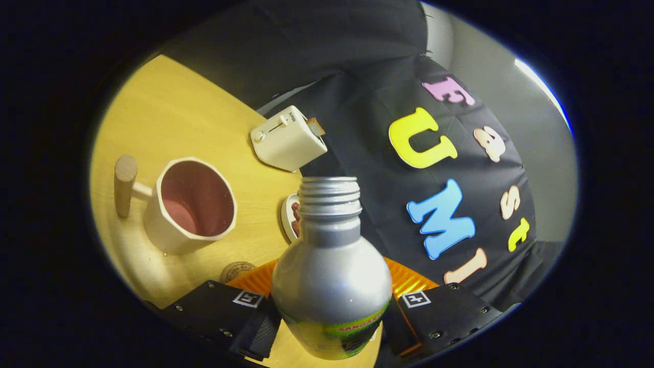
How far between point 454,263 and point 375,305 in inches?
32.02

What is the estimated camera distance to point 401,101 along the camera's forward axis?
27.81 inches

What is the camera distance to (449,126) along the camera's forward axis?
643mm

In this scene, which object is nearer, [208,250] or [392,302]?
[392,302]

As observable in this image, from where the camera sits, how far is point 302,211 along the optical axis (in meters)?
0.08

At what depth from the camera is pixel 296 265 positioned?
0.07 m

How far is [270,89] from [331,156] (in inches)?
24.24

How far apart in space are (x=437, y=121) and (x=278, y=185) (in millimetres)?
813

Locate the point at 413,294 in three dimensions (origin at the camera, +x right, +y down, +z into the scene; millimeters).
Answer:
(45, 65, 66)

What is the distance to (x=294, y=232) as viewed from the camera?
34.3cm

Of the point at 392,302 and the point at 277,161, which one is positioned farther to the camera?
the point at 277,161

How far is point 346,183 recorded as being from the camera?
82 millimetres

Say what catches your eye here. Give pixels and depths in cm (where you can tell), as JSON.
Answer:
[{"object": "cup", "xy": [190, 204]}, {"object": "small round coaster", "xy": [238, 270], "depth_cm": 18.6}, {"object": "small white toaster", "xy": [287, 138], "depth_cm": 39.3}, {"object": "bottle", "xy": [330, 266], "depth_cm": 7.1}, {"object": "orange ribbed mat", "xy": [409, 279], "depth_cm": 8.7}, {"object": "wooden table", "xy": [169, 112]}]

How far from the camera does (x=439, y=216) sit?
0.61 metres

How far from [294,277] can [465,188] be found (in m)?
0.83

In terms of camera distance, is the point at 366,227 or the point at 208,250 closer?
the point at 208,250

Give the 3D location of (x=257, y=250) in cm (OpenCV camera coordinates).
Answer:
(-12.7, 11.7, 24.9)

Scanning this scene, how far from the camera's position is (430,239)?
1.991 ft
